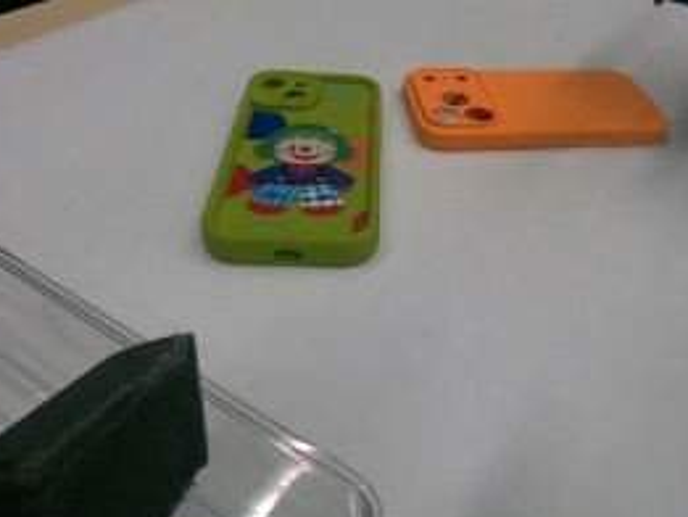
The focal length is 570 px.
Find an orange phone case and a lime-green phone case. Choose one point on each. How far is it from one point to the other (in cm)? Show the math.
Orange phone case: at (475, 109), depth ≈ 32.6 cm
Lime-green phone case: at (291, 214), depth ≈ 25.0 cm
Difference in the image plane ≈ 11.4 cm
Depth difference = 32.6 - 25.0 = 7.6 cm
Total distance = √(difference in the image plane² + depth difference²) = √(11.4² + 7.6²) = 13.7 cm
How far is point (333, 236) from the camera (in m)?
0.24
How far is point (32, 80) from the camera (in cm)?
32.7
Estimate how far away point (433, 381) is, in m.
0.21
